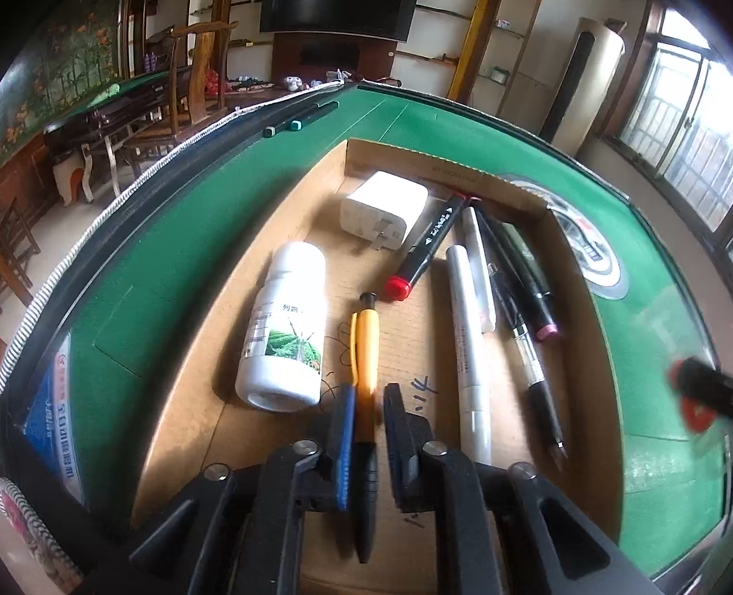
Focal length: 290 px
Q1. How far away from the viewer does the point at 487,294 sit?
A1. 17.0 cm

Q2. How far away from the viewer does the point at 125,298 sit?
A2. 13.9 cm

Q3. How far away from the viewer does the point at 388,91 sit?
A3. 56.5 cm

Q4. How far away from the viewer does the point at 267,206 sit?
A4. 21.1 cm

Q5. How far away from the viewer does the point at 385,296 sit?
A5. 16.8 cm

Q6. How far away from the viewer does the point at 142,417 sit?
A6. 10.2 cm

